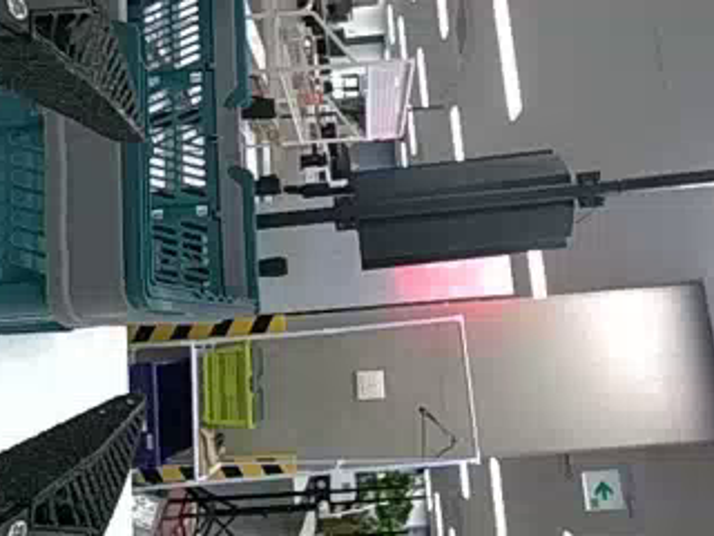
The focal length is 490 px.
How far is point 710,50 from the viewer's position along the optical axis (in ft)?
6.854

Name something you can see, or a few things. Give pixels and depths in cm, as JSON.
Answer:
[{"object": "crate", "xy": [90, 224], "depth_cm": 29.8}]

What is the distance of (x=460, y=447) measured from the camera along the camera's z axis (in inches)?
85.03

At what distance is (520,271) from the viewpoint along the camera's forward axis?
143.67 inches

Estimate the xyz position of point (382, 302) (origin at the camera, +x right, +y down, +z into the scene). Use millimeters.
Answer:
(117, 163, 2297)

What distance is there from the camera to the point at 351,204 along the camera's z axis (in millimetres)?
1545

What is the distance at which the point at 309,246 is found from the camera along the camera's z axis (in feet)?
7.730

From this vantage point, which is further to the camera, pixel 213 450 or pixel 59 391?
pixel 213 450

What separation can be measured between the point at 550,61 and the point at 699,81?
5.349 ft

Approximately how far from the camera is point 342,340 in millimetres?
2255

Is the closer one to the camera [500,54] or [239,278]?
[239,278]

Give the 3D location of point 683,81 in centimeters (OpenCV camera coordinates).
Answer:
(150.0, -85.8, 226.2)

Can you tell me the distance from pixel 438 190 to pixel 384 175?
0.198 m

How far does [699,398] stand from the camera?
216.2 centimetres

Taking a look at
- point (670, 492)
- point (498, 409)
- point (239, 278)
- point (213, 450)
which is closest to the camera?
point (239, 278)

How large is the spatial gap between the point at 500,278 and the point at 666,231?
887mm

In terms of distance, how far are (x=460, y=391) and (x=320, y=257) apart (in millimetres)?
896

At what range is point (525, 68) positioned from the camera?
407.9 centimetres
